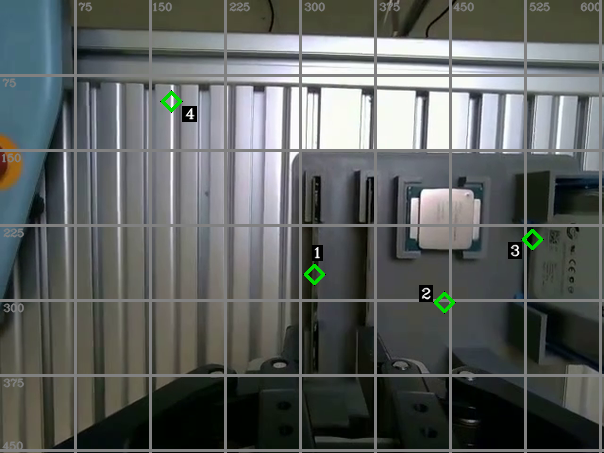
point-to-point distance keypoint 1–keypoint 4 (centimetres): 16.4
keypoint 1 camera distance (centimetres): 26.3
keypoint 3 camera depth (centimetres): 26.3
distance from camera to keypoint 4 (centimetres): 27.1
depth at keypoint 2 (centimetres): 27.3
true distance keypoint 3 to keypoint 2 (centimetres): 7.7
